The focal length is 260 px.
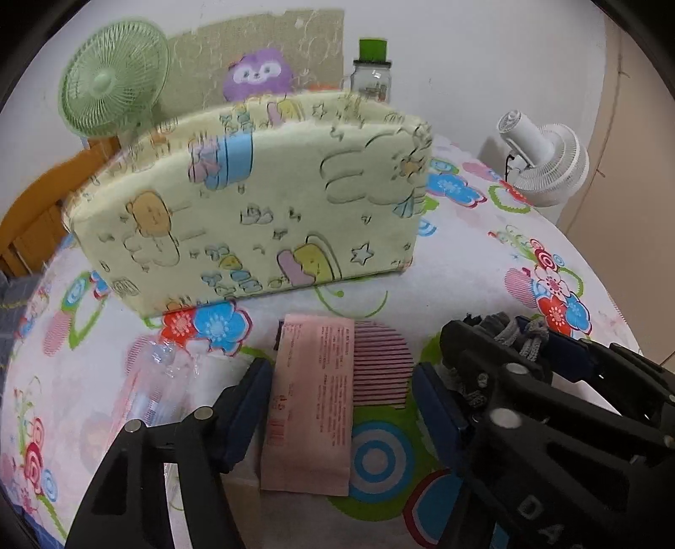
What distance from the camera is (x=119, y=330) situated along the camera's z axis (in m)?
0.141

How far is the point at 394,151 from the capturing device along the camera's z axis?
100 millimetres

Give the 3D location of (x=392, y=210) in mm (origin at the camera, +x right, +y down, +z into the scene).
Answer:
(27, -44, 128)

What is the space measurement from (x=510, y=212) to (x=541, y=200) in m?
0.464

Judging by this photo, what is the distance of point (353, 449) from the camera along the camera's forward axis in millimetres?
104

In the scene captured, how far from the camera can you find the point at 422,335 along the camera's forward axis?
0.464ft

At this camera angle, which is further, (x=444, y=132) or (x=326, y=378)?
(x=444, y=132)

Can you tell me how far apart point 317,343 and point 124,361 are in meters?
0.135

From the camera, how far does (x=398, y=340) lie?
0.140m

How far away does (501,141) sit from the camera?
60.3 centimetres

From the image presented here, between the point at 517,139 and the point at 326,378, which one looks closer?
the point at 326,378

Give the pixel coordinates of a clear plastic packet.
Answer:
(151, 380)

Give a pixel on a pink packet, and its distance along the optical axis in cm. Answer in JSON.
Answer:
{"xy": [310, 406], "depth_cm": 11.0}

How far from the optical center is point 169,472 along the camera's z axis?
79 mm

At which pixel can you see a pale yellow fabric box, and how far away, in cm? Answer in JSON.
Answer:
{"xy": [249, 210], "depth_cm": 10.7}

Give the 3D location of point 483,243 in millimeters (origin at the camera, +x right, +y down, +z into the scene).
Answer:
(123, -45, 195)

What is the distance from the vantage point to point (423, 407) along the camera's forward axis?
0.085 m

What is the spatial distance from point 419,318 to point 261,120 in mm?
211

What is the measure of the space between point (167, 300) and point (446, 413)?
0.156 m

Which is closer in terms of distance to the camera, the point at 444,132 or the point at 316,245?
the point at 316,245
